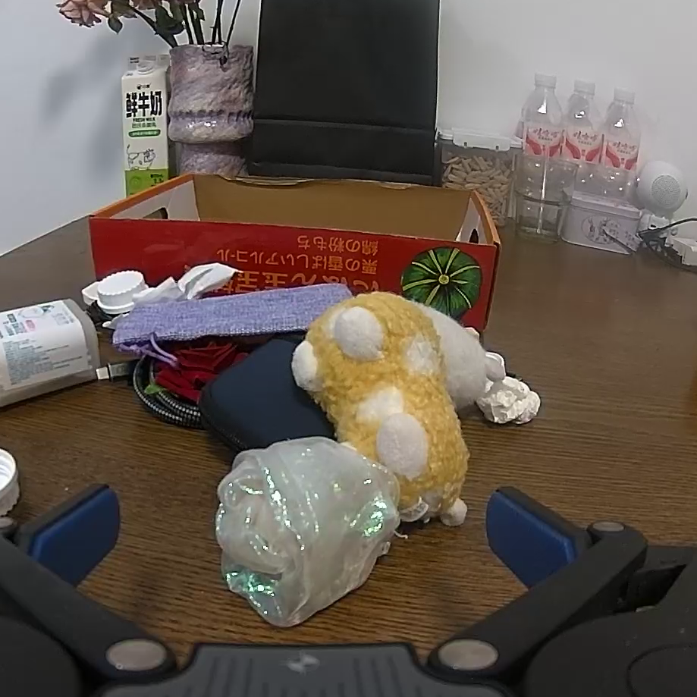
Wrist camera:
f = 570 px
<question>Horizontally in the photo, is the path from the red cardboard box at <427, 245> to the plastic bag at <305, 519> to the right or to the left?</question>
<answer>left</answer>
<question>Does the plastic bag at <305, 519> have to move farther from or closer to the camera to get to the red cardboard box at <427, 245>?</question>
<answer>farther</answer>
<question>The red cardboard box at <427, 245> remains still. In the picture, must the plastic bag at <305, 519> travel down or up to get to it?</question>
<answer>up</answer>
<question>Is the plastic bag at <305, 519> too wide relative to a 100 mm gripper opening?</question>
<answer>no</answer>
